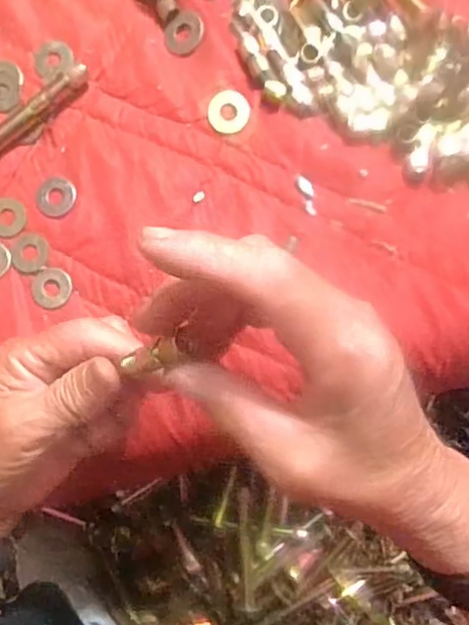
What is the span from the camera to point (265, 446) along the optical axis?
0.213m

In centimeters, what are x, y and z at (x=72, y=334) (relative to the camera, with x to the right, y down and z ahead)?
(-7.4, 1.1, 27.8)

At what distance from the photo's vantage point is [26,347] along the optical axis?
281 millimetres

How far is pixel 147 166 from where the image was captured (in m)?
0.381

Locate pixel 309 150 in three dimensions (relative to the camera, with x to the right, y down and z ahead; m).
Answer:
(0.043, -0.093, 0.381)

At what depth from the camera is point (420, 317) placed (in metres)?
0.365

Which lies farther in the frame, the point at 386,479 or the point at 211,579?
the point at 211,579

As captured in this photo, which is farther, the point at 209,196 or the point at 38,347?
the point at 209,196

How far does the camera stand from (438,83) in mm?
378

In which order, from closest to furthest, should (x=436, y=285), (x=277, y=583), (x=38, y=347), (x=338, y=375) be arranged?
(x=338, y=375)
(x=38, y=347)
(x=436, y=285)
(x=277, y=583)

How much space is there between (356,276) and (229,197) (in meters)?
0.089

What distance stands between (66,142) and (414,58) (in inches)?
8.23

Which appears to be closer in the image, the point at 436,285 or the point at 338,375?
the point at 338,375

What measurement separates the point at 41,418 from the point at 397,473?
15.2cm

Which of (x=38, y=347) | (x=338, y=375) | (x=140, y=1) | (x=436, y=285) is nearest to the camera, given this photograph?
(x=338, y=375)

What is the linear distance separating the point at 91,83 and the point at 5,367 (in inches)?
7.97

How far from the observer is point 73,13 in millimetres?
409

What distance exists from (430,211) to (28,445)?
259mm

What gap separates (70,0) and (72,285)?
0.595 ft

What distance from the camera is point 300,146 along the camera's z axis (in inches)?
15.04

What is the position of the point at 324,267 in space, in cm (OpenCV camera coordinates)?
(5.3, -2.5, 37.5)

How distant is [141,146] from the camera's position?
386 millimetres

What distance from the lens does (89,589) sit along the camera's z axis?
569mm
